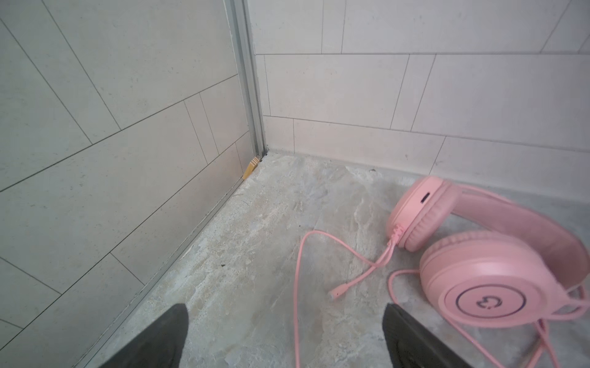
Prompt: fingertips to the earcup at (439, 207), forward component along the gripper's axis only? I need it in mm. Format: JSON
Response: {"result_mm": 141}

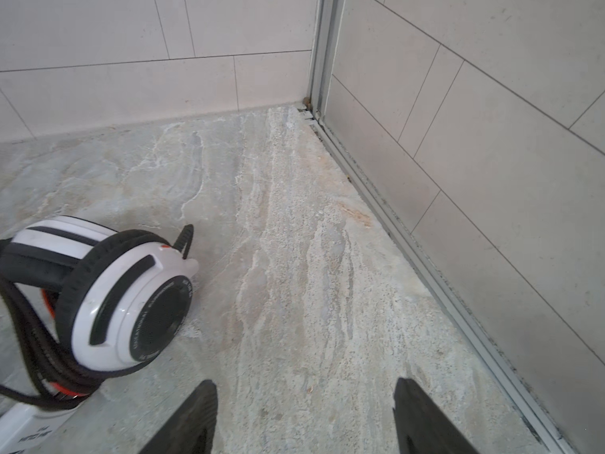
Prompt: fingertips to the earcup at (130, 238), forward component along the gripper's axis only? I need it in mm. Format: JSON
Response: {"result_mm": 124}

